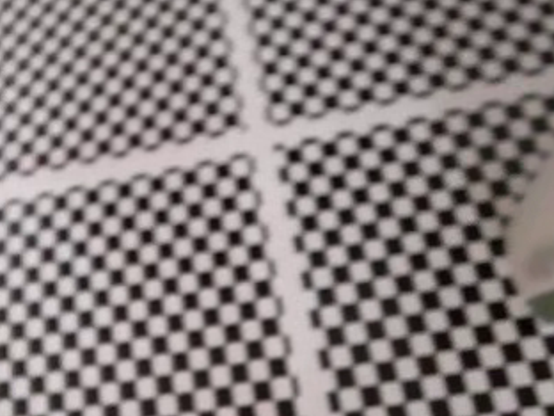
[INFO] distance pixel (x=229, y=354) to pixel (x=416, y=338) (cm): 6.5
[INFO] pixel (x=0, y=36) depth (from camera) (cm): 25.0
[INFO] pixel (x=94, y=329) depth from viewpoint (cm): 23.0
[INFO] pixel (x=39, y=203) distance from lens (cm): 23.7
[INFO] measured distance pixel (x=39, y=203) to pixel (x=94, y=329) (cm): 5.5
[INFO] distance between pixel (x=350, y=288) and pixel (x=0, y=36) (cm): 17.9
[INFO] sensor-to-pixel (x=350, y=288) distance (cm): 23.2
